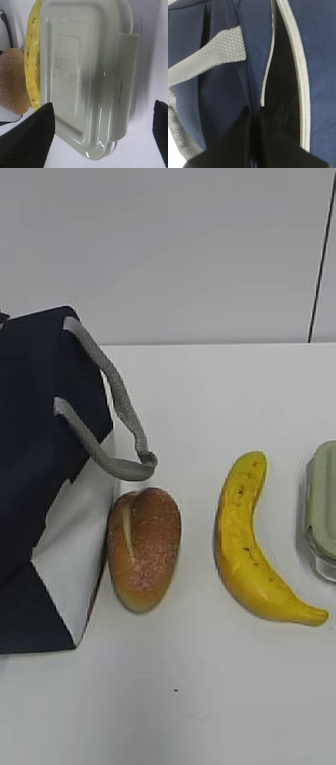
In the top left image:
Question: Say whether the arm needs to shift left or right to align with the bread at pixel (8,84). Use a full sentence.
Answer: Aligning the TCP with the bread at pixel (8,84) requires a shift to the left.

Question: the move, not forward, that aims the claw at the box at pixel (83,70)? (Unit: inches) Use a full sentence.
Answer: Aligning the claw with the box at pixel (83,70) in the gripper's frame takes 0.6 inches to the left and 0.8 inches up.

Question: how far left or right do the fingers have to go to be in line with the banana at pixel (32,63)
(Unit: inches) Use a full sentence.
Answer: The TCP must translate sideways to align with the banana at pixel (32,63), by 3.8 inches to the left.

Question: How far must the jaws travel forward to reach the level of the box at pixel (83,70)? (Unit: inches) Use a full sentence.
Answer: Looking down the gripper's axis, the fingertips are behind the box at pixel (83,70) by 1.2 inches.

